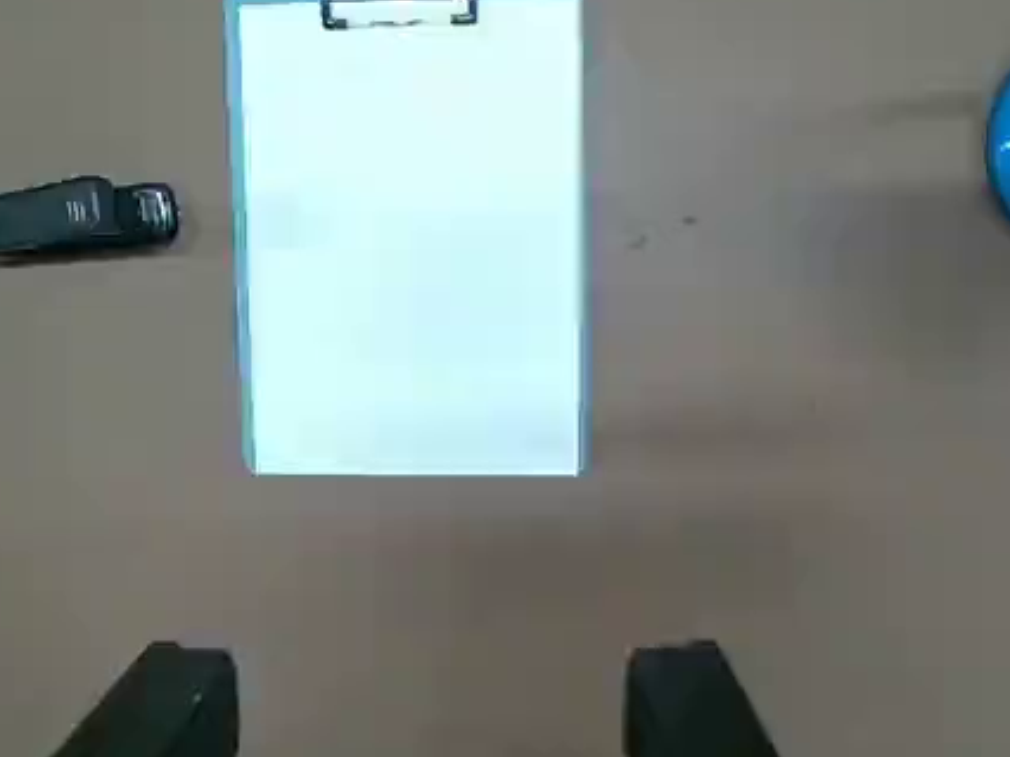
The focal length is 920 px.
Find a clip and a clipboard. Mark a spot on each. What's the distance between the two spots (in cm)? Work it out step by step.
Clip: at (399, 5), depth ≈ 55.7 cm
Clipboard: at (240, 198), depth ≈ 58.0 cm
Difference across the image ≈ 15.3 cm
Depth difference = 58.0 - 55.7 = 2.3 cm
Total distance = sqrt(difference across the image^2 + depth difference^2) = sqrt(15.3^2 + 2.3^2) = 15.5 cm
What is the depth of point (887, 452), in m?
0.574
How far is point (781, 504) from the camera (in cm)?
58.2
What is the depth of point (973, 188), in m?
0.552
